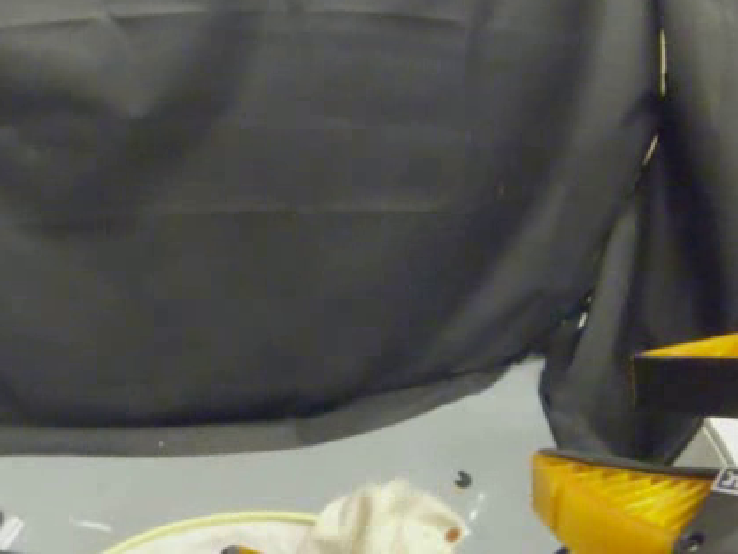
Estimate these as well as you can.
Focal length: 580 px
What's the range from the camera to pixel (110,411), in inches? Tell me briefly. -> I'd say 36.1 inches.
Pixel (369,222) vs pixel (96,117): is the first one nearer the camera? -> No.
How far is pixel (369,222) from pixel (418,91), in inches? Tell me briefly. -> I get 9.5 inches.
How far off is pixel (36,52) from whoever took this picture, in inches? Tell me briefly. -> I'd estimate 24.3 inches.
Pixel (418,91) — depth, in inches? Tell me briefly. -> That's 32.4 inches.
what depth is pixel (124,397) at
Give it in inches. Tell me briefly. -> Maybe 35.8 inches.
